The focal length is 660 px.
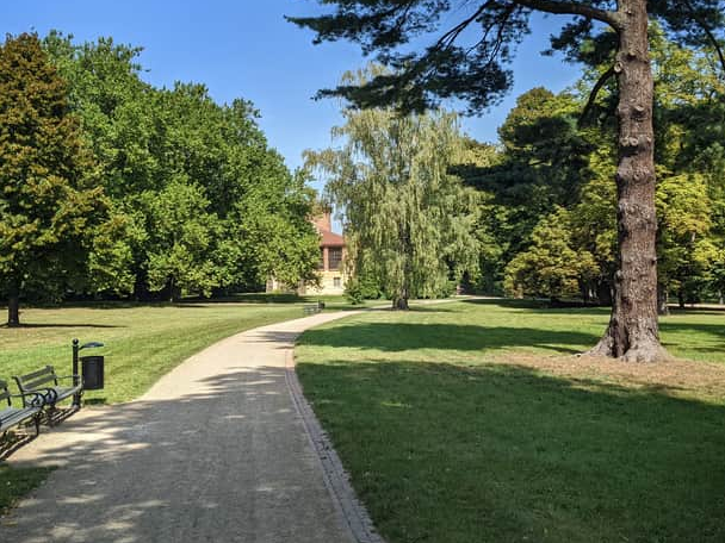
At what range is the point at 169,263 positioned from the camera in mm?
47719

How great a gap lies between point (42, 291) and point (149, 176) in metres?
18.4

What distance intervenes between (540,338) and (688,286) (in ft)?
93.7

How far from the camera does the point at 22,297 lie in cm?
4687

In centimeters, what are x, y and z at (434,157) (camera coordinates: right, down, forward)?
(406, -637, 3656)

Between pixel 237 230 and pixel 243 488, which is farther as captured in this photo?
pixel 237 230

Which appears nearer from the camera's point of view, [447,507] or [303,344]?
[447,507]

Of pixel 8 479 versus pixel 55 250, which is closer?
pixel 8 479

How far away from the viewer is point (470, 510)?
549 centimetres

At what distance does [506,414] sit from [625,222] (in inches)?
296

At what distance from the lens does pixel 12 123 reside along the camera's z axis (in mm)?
29024

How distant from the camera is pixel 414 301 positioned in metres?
59.5

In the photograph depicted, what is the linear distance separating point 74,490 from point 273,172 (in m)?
54.0

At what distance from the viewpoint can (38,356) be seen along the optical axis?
729 inches

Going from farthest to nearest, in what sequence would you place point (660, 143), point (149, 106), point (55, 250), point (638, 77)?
point (149, 106) → point (660, 143) → point (55, 250) → point (638, 77)

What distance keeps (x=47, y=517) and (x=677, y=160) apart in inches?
1475

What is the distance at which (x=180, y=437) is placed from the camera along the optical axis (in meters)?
8.59

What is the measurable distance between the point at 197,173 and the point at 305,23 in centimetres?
3900

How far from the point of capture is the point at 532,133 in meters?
18.5

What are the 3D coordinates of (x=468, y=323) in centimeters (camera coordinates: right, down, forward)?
(485, 238, 2989)

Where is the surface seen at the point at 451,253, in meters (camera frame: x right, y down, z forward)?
(5.07, -1.05, 37.16)

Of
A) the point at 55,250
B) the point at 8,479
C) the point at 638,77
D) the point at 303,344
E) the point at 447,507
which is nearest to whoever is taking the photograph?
the point at 447,507

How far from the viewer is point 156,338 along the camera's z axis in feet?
78.2
